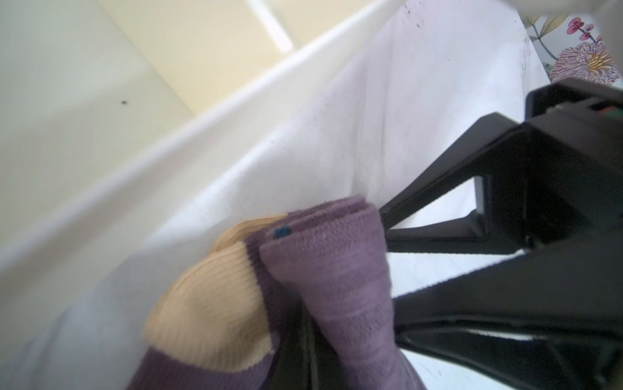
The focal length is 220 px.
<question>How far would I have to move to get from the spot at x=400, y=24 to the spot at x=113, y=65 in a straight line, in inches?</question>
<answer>roughly 7.4 in</answer>
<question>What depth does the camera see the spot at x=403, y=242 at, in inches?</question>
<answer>roughly 4.1 in</answer>
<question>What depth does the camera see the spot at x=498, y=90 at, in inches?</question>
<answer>roughly 9.7 in</answer>
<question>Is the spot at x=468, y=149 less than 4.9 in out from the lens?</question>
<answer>yes</answer>
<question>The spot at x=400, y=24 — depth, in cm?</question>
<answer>roughly 17.3 cm</answer>
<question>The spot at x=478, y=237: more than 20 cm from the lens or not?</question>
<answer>no</answer>
